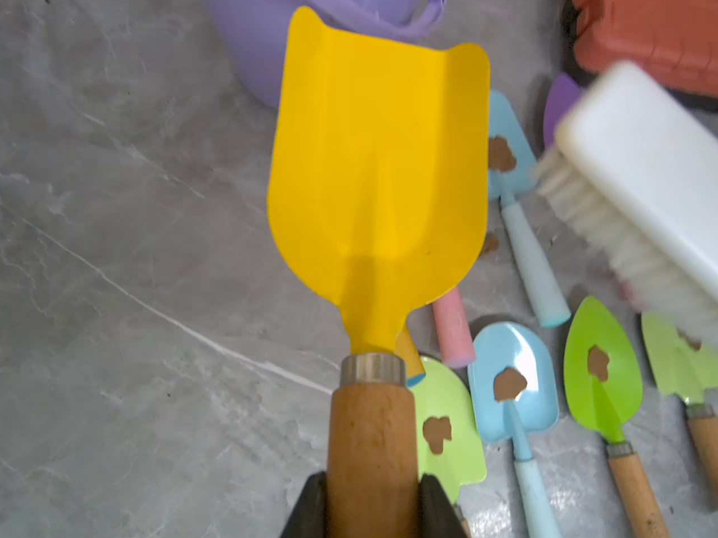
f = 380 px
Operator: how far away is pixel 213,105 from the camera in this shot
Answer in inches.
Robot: Roughly 14 inches.
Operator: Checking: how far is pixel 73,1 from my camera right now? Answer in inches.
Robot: Approximately 14 inches.
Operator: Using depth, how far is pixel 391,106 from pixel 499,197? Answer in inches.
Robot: Best guess: 10 inches.
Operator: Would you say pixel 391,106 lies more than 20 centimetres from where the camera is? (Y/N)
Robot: N
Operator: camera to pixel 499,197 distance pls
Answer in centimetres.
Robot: Depth: 34 centimetres.
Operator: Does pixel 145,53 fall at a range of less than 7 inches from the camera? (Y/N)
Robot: N
